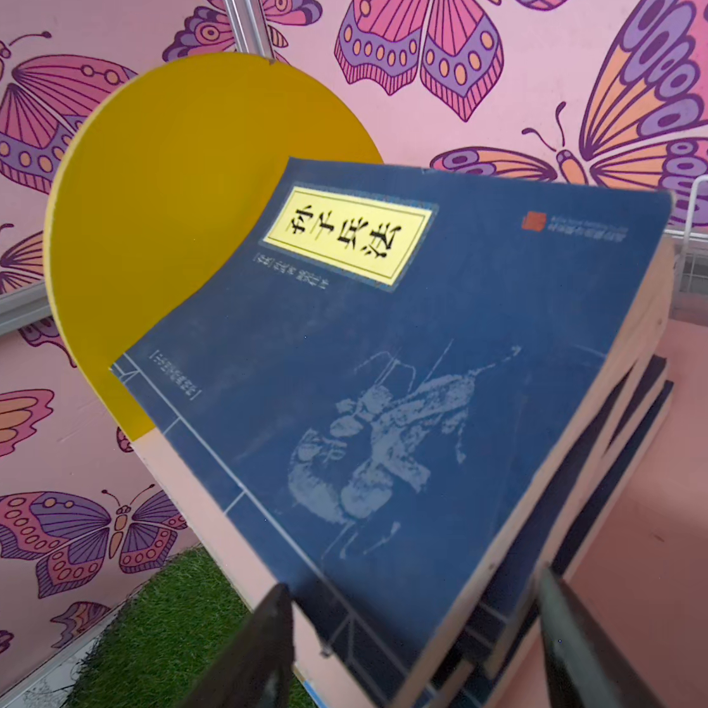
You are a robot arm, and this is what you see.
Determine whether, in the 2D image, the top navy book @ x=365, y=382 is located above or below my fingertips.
The top navy book @ x=365, y=382 appears above the fingertips in the 2D image.
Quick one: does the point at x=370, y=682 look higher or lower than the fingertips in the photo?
In the photo, the point at x=370, y=682 appears lower than the fingertips.
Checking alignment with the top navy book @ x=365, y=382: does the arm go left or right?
That's left.
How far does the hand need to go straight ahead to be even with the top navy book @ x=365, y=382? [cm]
5 cm along the approach axis.
